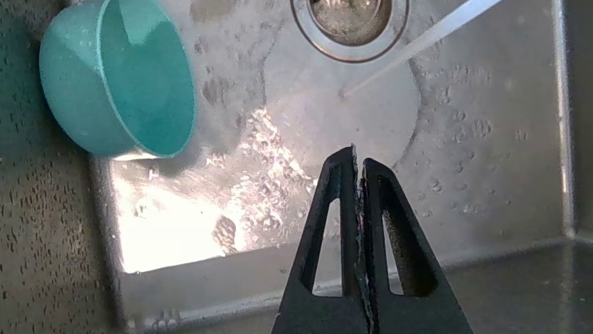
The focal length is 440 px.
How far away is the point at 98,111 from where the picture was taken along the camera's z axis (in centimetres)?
23.6

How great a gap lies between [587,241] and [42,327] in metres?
0.425

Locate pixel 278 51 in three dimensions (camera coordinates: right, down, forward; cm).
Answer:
(-1.3, -8.8, 34.1)

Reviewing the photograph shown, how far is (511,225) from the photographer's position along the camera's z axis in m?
0.382

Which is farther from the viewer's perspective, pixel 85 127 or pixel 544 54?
pixel 544 54

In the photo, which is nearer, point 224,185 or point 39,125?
point 39,125

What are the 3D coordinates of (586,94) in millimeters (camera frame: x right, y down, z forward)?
(255, -63, 375)

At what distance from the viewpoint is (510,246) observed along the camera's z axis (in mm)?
382

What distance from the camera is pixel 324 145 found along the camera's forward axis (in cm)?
34.5

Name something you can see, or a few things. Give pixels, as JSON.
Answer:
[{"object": "small teal bowl", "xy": [119, 74]}]

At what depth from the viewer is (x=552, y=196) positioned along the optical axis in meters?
0.395

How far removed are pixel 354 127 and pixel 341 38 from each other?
7.0cm

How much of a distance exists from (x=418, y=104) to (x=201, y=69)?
0.177m

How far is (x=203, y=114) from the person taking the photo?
326mm

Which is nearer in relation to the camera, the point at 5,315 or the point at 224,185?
the point at 5,315

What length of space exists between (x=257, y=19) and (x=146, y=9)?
8.3cm

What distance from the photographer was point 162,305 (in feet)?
1.043

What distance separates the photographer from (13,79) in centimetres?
21.4
